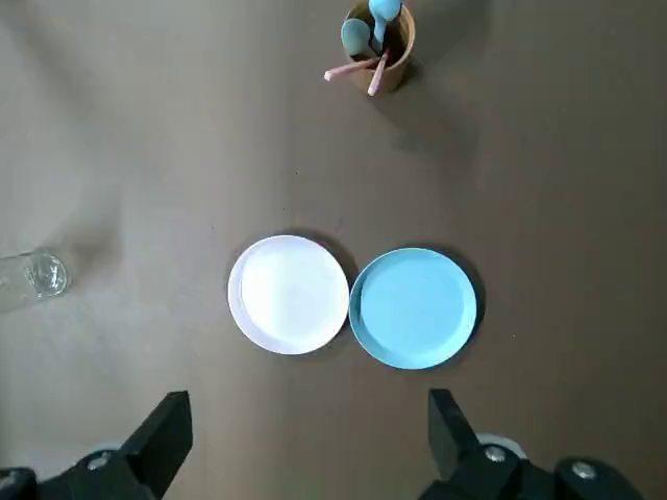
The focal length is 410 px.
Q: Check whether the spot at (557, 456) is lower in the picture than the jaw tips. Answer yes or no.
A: Yes.
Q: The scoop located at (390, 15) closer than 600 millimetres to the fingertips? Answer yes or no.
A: Yes.
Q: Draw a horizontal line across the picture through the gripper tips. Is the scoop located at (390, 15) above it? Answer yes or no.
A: Yes.
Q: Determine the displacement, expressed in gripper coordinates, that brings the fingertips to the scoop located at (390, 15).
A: Right: 66 millimetres / up: 273 millimetres / forward: 304 millimetres.
